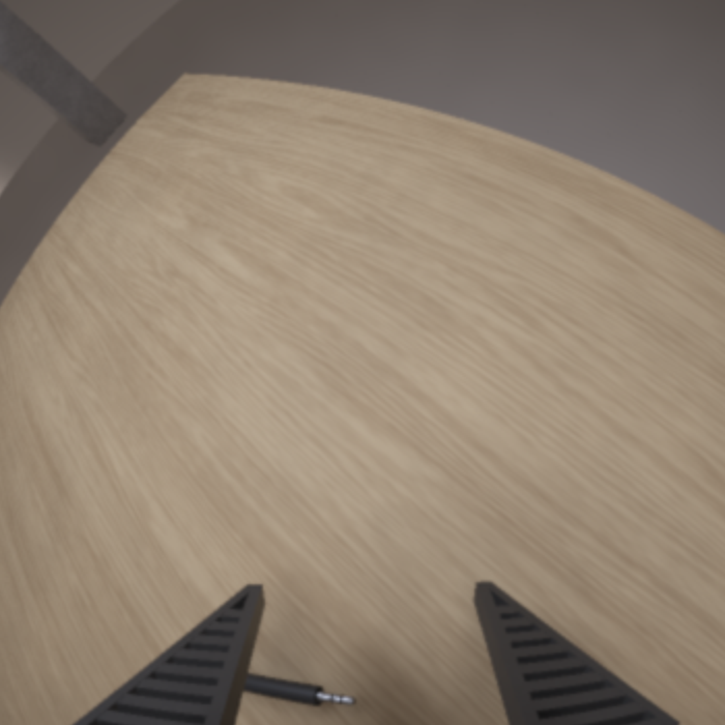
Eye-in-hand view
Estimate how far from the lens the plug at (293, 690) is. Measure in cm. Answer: 14.2 centimetres, roughly.
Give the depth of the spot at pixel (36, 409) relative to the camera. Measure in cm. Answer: It's 28.5 centimetres away.
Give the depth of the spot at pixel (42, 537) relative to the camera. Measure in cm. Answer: It's roughly 23.8 centimetres from the lens.
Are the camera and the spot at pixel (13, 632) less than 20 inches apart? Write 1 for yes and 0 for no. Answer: 1
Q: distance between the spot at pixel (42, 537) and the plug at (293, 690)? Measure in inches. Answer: Close to 7.8 inches.
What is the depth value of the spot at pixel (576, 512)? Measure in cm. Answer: Roughly 13.9 centimetres from the viewpoint.
